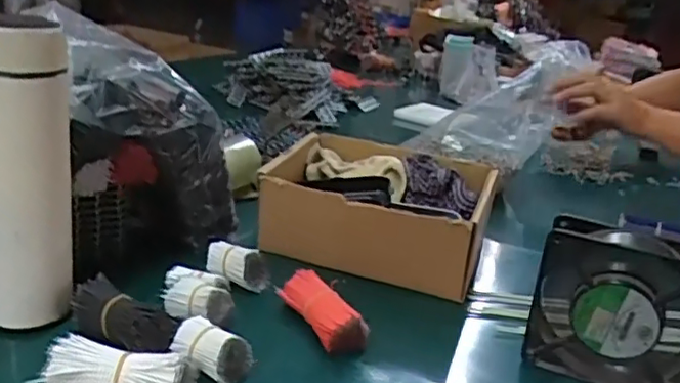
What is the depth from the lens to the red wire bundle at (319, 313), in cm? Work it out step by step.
Edge pixels: (294, 272), (361, 350)
Actual size across the view ≈ 8.6 cm
Size in pixels = sqrt((361 - 294)^2 + (350 - 272)^2) = 103 px
Focal length ≈ 630 px
Distance from the camera = focal length * actual size / size in pixels = 630 * 8.6 / 103 = 52.6 cm
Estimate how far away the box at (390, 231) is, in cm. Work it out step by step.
Edge pixels: (257, 177), (483, 236)
Actual size across the view ≈ 25.0 cm
Size in pixels = sqrt((483 - 257)^2 + (236 - 177)^2) = 234 px
Distance from the camera = focal length * actual size / size in pixels = 630 * 25.0 / 234 = 67.3 cm
